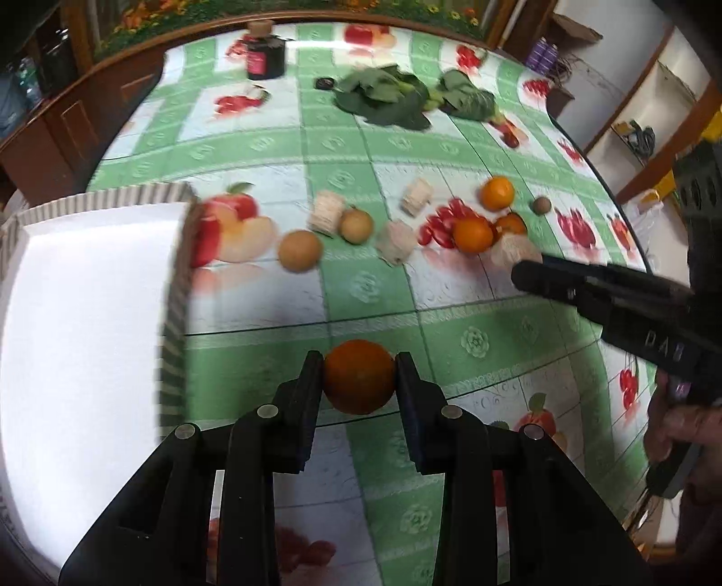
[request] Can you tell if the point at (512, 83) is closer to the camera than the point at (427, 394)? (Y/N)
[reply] N
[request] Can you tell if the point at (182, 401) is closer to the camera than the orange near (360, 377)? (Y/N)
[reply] N
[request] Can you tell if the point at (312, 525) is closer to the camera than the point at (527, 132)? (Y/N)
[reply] Y
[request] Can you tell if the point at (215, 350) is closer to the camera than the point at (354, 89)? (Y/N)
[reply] Y
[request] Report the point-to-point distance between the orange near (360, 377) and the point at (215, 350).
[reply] The distance separating the orange near (360, 377) and the point at (215, 350) is roughly 9.7 cm.
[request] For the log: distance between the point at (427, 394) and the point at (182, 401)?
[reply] Measured point to point, the point at (427, 394) and the point at (182, 401) are 13.5 cm apart.
